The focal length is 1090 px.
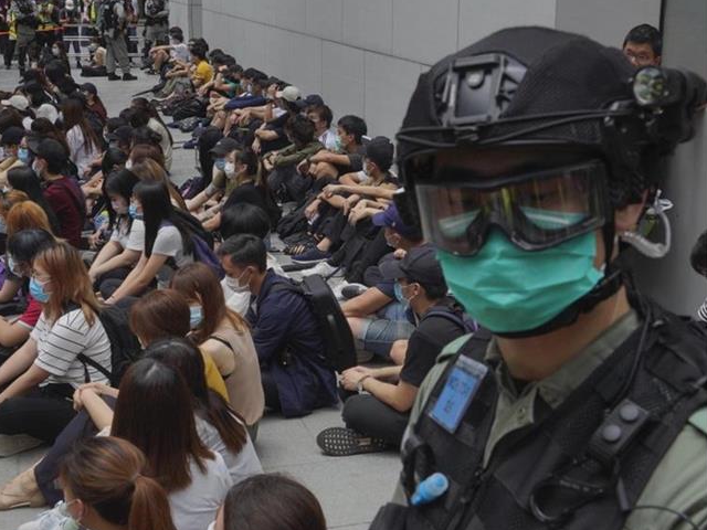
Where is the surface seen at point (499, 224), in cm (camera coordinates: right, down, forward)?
(22, -6, 167)

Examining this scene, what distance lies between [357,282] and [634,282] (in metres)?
6.89

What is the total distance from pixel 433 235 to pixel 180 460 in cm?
254

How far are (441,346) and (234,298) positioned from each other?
6.74 feet

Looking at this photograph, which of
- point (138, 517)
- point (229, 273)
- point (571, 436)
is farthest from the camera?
point (229, 273)

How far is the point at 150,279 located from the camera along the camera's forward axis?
314 inches

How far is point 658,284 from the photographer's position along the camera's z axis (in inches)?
236

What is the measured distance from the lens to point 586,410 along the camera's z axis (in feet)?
5.36

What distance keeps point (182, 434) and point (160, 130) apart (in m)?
9.65

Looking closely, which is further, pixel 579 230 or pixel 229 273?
pixel 229 273

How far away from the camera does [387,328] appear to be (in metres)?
7.13

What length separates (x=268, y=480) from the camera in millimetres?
2995

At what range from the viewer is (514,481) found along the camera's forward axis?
1.67 m

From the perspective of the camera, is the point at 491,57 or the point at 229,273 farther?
the point at 229,273

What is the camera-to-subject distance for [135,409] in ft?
13.3

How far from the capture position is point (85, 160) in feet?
44.3

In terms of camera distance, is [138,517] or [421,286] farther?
[421,286]

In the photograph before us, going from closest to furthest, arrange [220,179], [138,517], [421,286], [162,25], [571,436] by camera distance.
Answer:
[571,436] < [138,517] < [421,286] < [220,179] < [162,25]

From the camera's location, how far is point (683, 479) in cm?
147

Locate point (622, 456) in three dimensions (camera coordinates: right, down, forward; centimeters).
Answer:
(37, 26, 152)

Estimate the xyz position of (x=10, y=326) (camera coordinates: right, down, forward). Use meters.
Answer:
(-2.16, 0.39, 6.85)

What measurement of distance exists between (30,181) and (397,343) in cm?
424

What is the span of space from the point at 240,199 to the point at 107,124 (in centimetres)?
510
